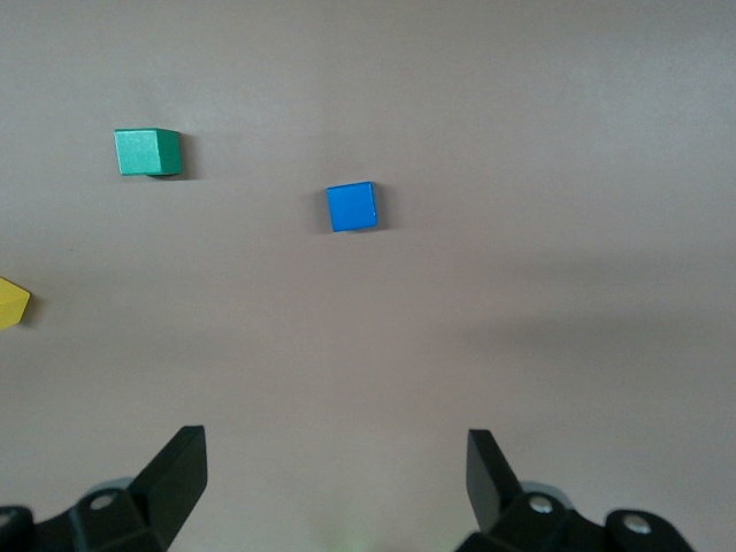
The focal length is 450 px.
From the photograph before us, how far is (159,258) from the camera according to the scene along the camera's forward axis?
22.41 inches

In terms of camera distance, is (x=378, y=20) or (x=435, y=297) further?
(x=435, y=297)

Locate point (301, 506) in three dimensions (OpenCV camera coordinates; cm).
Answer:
(-10.1, 33.6, 65.0)

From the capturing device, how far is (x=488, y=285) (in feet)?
1.832

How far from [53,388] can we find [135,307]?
0.181m

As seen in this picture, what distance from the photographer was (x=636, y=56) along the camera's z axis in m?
0.490

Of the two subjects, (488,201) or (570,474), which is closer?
(488,201)

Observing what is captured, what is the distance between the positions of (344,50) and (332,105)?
2.40 inches

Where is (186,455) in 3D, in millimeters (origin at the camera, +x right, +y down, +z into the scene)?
(-56, 54, 134)

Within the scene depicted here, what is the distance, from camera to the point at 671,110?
0.501 metres

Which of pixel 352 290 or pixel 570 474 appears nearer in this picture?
pixel 352 290

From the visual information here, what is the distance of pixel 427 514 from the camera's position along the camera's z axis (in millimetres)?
644

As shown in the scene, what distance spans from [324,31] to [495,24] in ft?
0.622

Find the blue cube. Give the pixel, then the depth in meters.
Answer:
[350, 206], 0.501 meters

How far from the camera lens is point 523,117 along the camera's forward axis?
0.510 m

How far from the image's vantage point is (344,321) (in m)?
0.578

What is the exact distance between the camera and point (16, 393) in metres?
0.625

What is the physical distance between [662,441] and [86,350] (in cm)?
79.5
